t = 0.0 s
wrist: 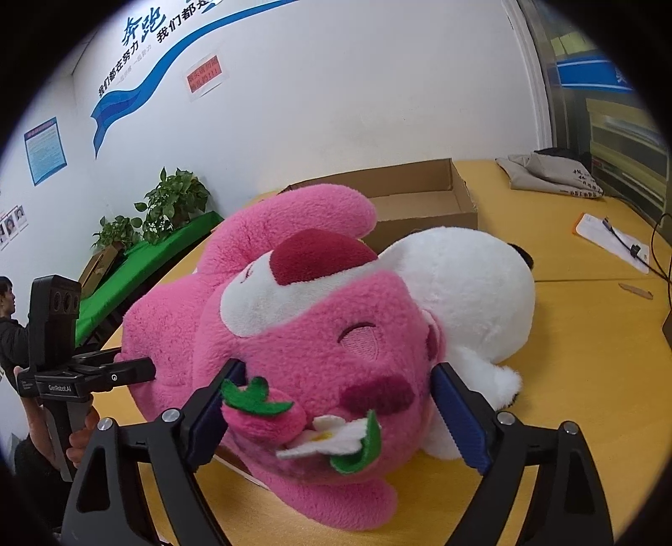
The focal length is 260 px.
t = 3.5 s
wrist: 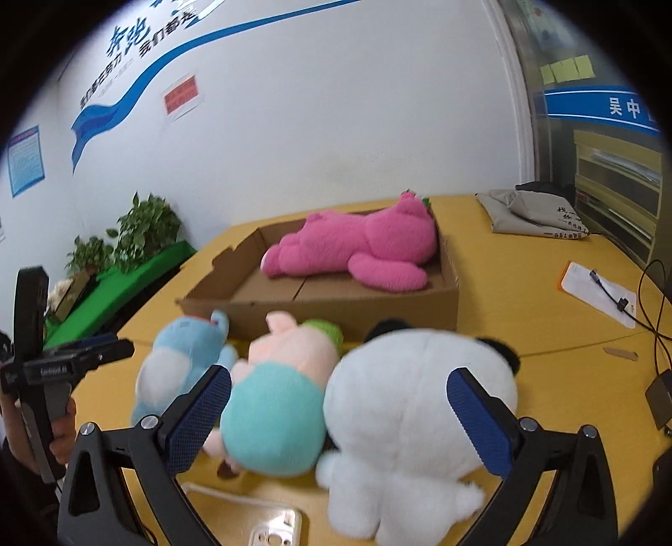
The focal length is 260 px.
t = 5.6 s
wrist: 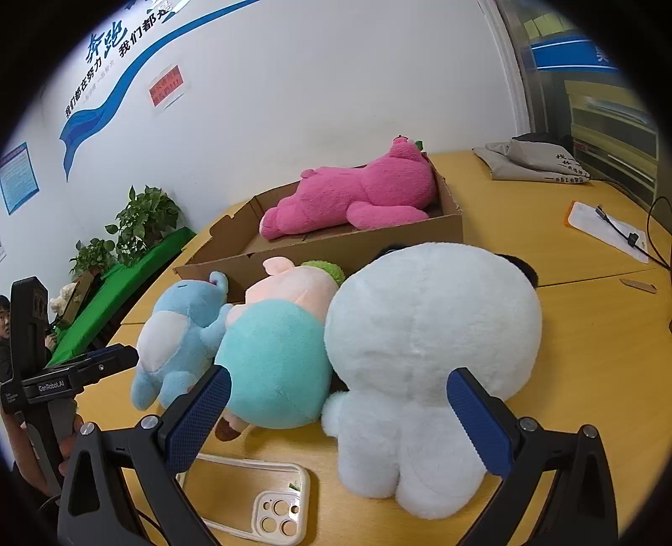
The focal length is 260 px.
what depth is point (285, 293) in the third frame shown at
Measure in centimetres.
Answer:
Roughly 22.8 cm from the viewpoint.
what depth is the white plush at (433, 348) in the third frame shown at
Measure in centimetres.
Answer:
Estimated at 12.1 cm.
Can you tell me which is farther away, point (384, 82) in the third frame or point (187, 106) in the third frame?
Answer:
Looks like point (187, 106) in the third frame.
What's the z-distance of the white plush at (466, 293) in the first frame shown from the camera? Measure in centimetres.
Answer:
15.7 cm, roughly.
